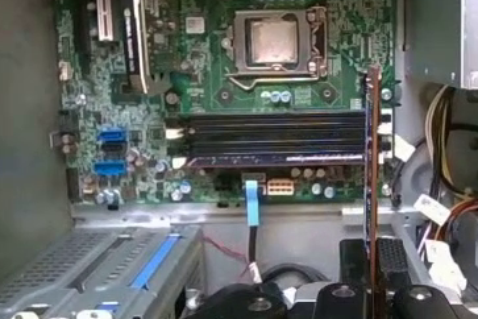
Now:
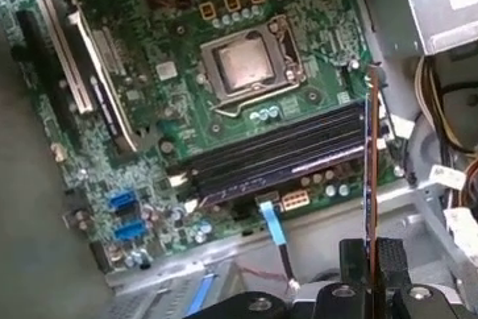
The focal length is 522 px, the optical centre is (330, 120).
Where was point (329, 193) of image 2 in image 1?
[315, 190]
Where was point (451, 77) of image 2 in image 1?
[462, 115]
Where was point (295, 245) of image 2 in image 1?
[265, 231]
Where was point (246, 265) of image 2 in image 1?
[211, 236]
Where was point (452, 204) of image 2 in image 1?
[428, 237]
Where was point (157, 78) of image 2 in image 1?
[183, 29]
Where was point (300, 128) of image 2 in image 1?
[307, 120]
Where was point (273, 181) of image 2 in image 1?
[265, 162]
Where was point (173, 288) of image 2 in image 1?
[135, 236]
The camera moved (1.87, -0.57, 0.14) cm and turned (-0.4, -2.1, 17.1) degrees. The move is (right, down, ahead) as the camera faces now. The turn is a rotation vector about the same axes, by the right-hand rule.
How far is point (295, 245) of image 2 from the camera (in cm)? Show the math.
In image 1: (265, 231)
Lens distortion: small
Without the rotation = (265, 231) rotated by (0.4, 2.1, -17.1) degrees = (319, 238)
Parallax in x = 319 - 295 = 24 px
Pixels from centre = 319 - 330 = -11 px
Depth = (focal length * move right - pixels from centre * move ahead) / parallax = (522 * 1.87 - (-11) * 0.14) / 24 = (976.14 - (-1.54)) / 24 = 977.68 / 24 = 40.7 cm
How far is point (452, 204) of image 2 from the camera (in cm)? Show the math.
In image 1: (428, 237)
Lens distortion: small
Without the rotation = (428, 237) rotated by (0.4, 2.1, -17.1) degrees = (477, 197)
Parallax in x = 477 - 452 = 25 px
Pixels from centre = 477 - 330 = 147 px
Depth = (focal length * move right - pixels from centre * move ahead) / parallax = (522 * 1.87 - 147 * 0.14) / 25 = (976.14 - 20.58) / 25 = 955.56 / 25 = 38.2 cm
